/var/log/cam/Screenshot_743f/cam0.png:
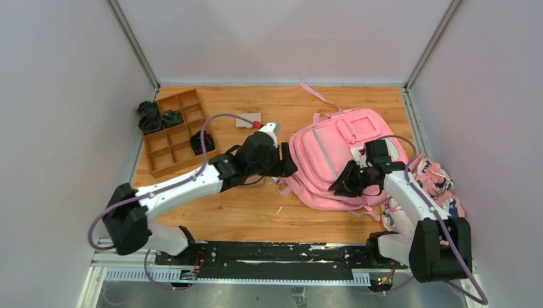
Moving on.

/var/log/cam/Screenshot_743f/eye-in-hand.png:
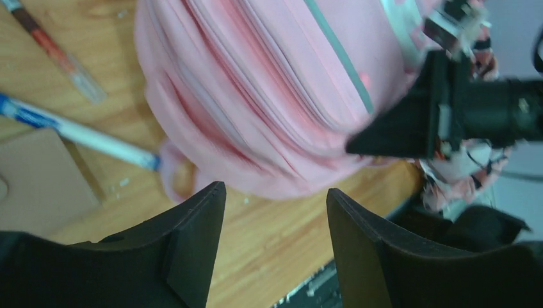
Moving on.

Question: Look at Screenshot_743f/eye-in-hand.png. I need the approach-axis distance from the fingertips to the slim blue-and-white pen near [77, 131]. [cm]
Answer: 7.5 centimetres

